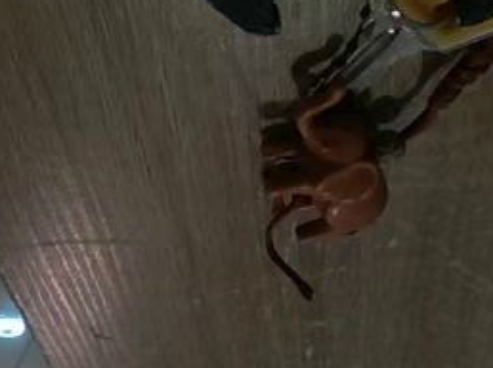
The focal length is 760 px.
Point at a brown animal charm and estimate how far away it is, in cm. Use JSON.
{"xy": [320, 163], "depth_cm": 15.7}
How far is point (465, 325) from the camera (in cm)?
22.6
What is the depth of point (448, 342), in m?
0.233
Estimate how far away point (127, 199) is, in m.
0.171
